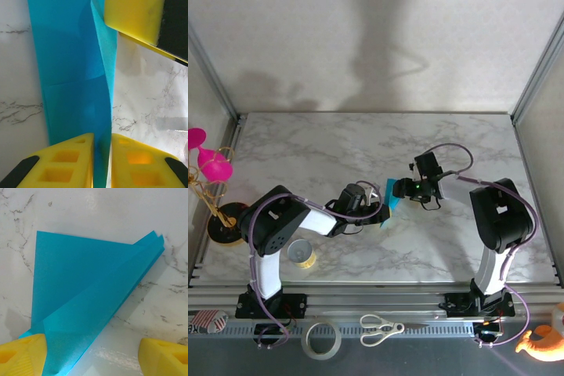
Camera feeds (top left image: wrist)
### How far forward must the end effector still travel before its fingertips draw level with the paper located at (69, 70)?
0.019 m.

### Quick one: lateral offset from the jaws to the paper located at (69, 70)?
0.020 m to the left.

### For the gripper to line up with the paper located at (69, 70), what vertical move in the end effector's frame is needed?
0.039 m up.

